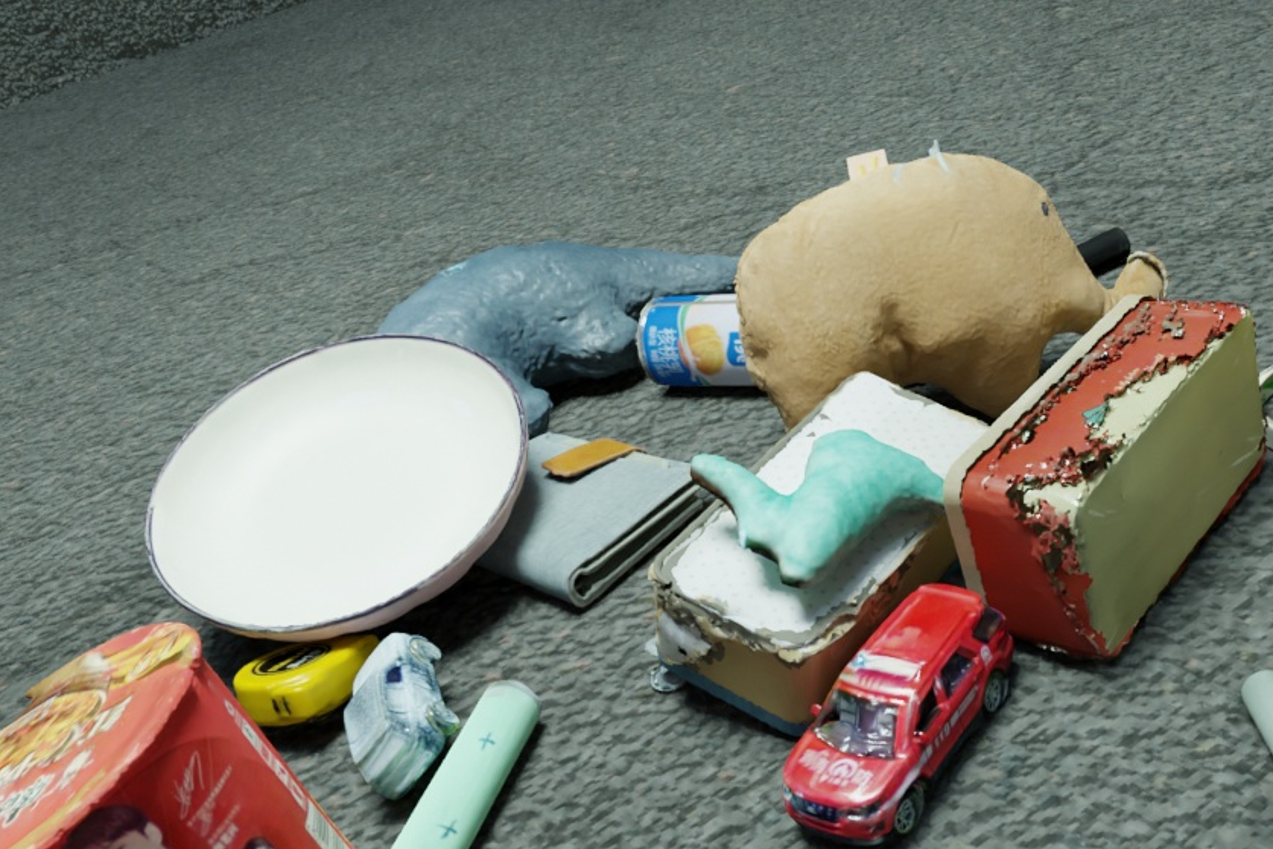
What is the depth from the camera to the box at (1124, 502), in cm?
58.7
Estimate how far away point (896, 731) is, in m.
0.51
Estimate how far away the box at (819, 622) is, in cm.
60.7
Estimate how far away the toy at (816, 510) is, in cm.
55.5
